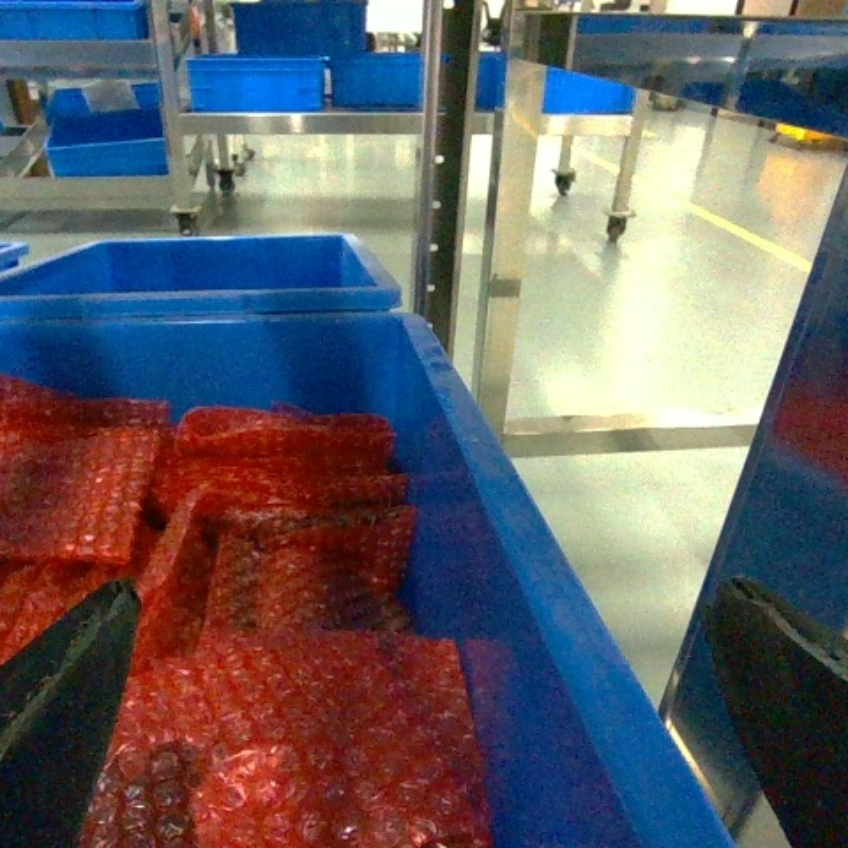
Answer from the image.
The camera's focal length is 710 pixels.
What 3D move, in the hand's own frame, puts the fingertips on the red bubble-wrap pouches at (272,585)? left 2.1in, down 7.0in, forward 7.9in
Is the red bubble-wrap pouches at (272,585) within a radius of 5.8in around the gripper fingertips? no
